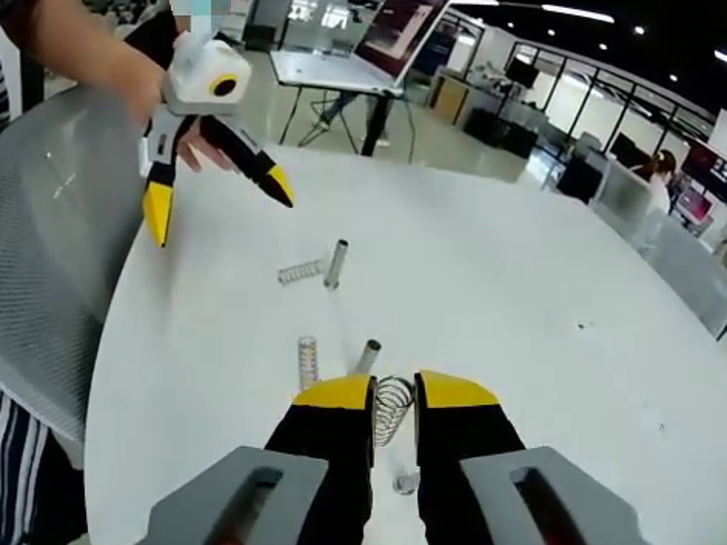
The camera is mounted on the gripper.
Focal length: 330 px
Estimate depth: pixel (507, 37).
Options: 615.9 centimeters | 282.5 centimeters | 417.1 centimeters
417.1 centimeters
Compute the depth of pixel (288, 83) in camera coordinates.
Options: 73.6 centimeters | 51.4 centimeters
51.4 centimeters
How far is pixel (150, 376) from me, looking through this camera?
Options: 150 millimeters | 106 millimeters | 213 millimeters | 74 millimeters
213 millimeters
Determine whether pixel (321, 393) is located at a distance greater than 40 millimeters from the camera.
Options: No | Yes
Yes
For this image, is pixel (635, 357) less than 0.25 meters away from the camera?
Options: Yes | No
No
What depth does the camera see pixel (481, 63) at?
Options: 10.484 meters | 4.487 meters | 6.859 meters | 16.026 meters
4.487 meters
